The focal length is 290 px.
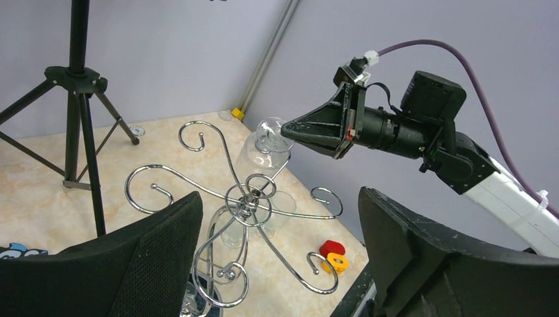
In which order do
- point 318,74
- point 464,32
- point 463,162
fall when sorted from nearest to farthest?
point 463,162 < point 464,32 < point 318,74

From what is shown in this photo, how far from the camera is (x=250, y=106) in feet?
3.614

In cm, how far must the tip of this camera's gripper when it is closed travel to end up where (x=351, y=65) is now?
35.1

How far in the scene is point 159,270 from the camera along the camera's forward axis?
0.303 feet

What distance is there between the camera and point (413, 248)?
87 millimetres

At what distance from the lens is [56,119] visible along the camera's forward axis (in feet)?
2.060

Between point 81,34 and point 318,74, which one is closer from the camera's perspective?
point 81,34

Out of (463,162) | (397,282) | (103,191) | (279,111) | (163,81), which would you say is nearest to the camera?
(397,282)

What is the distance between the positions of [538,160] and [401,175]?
0.302 m

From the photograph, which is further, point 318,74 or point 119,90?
point 318,74

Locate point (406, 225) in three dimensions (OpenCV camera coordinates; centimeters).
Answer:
(4.1, 2.2, 9.4)

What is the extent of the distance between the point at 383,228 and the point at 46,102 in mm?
732

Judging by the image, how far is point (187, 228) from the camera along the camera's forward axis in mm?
119

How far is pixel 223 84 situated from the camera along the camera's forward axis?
94.1cm

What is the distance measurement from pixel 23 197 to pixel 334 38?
823 mm

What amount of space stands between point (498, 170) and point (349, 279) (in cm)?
48.7

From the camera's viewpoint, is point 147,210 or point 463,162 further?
point 147,210

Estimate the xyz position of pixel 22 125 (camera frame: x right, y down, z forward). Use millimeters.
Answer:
(-546, -68, 587)

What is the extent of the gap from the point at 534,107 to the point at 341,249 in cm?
54.5

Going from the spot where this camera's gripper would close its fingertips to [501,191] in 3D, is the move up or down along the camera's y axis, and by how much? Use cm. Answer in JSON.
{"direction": "down", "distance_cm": 2.5}

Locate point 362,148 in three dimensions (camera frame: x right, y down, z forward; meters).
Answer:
(0.240, -0.029, 0.869)

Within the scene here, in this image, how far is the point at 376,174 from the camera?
2.837 feet

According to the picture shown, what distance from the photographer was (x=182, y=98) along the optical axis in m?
0.856

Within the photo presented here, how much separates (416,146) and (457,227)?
0.502 meters

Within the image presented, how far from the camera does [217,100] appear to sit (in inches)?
38.66

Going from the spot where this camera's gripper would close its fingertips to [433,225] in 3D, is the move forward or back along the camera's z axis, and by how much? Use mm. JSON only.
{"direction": "back", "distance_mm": 56}

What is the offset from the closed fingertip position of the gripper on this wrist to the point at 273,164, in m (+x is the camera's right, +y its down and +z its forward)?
(-0.016, -0.010, 0.264)
